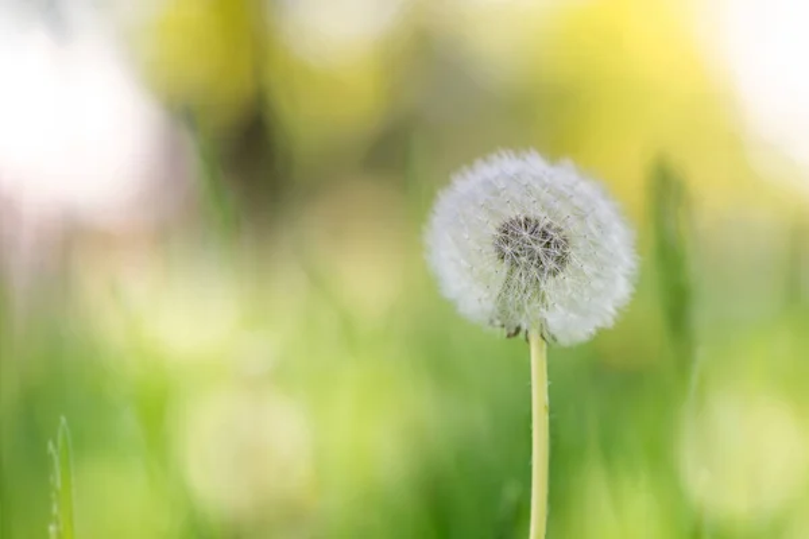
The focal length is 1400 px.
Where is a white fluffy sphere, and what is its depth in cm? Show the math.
Location: (531, 248)
Edge pixels: (437, 202), (628, 294)
Span in pixels = √((628 − 437)² + (294 − 202)²) = 212 px
Actual span ≈ 4.4 cm
Depth = focal length × actual span / span in pixels = 1400 × 4.4 / 212 = 29.1 cm
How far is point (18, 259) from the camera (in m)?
0.384
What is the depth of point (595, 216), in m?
0.292
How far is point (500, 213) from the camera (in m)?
0.295
